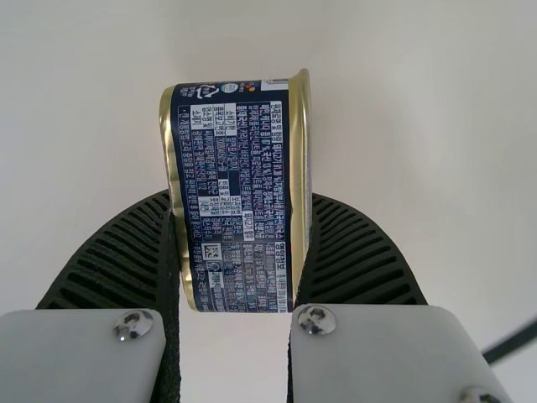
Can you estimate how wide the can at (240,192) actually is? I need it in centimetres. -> 4.5 centimetres.
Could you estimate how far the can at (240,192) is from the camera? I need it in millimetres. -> 104 millimetres.
